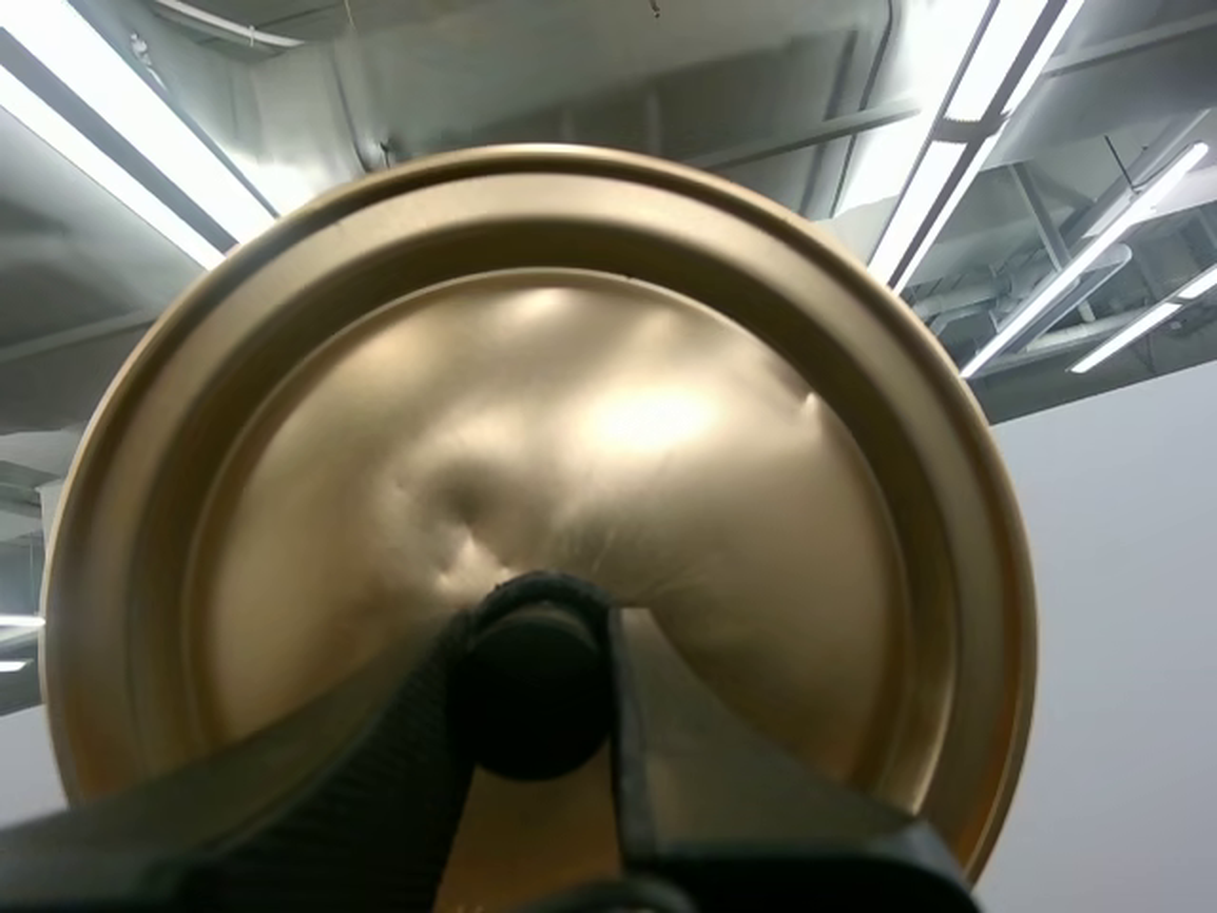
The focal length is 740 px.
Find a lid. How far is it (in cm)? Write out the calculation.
Position in the image: (491, 366)
Endpoints: (83, 452), (1023, 532)
Apparent span = sqrt((1023 - 83)^2 + (532 - 452)^2) = 943 px
Real span: about 17.5 cm
Depth = focal length * real span / apparent span = 740 * 17.5 / 943 = 13.7 cm
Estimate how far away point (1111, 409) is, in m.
0.408
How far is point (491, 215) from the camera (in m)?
0.142
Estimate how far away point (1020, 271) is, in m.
3.669
